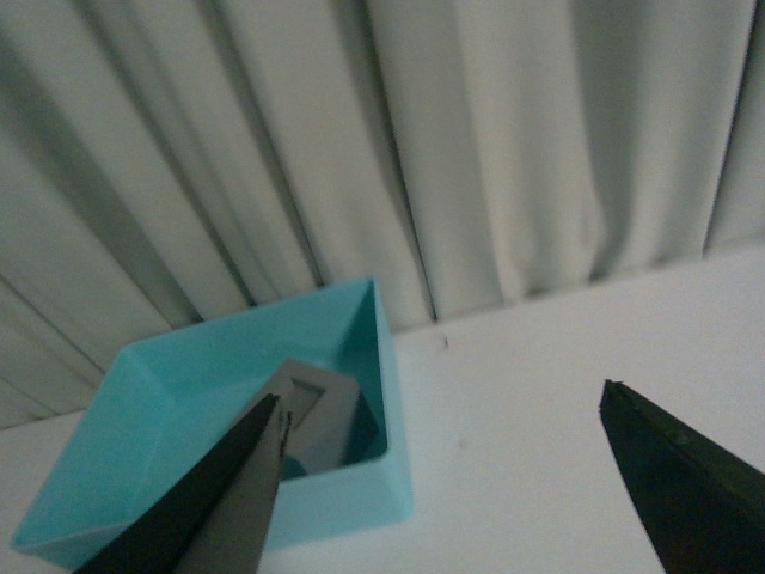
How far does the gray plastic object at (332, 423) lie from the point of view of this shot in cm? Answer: 41.5 centimeters
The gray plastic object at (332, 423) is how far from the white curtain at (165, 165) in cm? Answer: 28.2 centimeters
